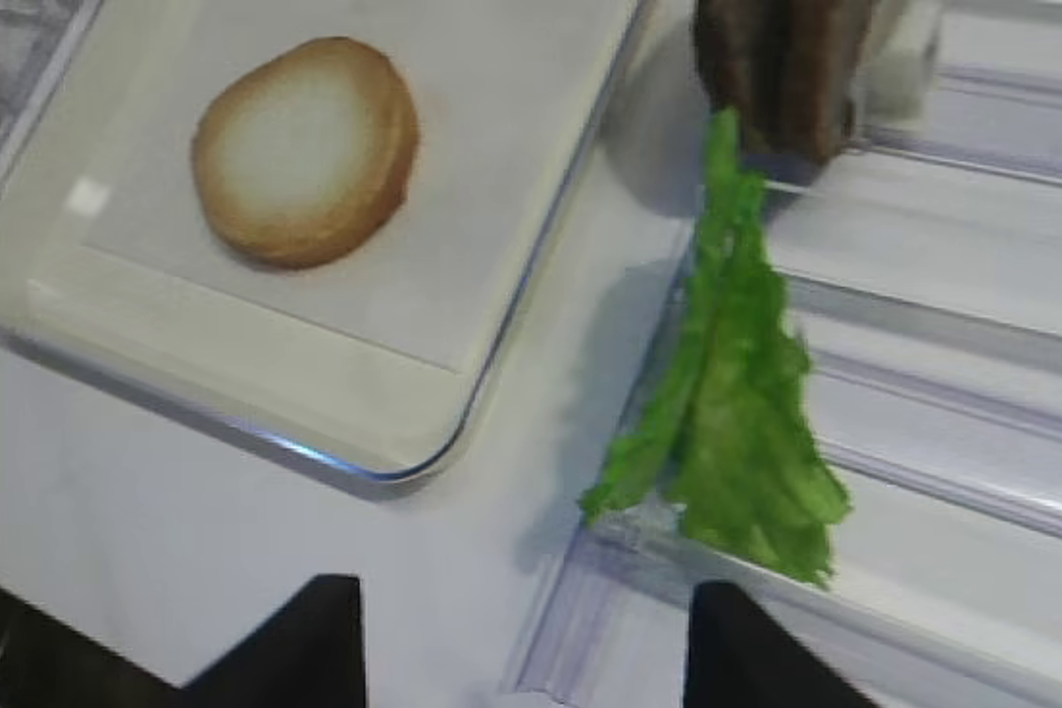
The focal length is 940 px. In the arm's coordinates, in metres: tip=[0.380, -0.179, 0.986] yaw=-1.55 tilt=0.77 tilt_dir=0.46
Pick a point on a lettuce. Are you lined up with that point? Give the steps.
Lettuce: pixel (735, 385)
Where the gripper would land if it went straight down: (759, 684)
Gap right in the picture ~ 0.010 m (as if seen from straight overhead; perspective puts the point's pixel left of the landing spot)
Gap up in the picture ~ 0.068 m
Picture right, in the arm's axes = (cos(yaw), sin(yaw)) = (cos(-1.55), sin(-1.55)) = (0.021, -1.000)
Picture up, in the arm's axes = (-sin(yaw), cos(yaw)) = (1.000, 0.021)
Move = gap right * picture right + gap up * picture up = 0.010 * (0.021, -1.000) + 0.068 * (1.000, 0.021) = (0.068, -0.009) m
Goal = tip + move = (0.380, -0.179) + (0.068, -0.009) = (0.448, -0.188) m
Distance to move = sqrt(0.068**2 + (-0.009)**2) = 0.069 m
Lined up (within 0.02 m)? 0.069 >= 0.02, so no
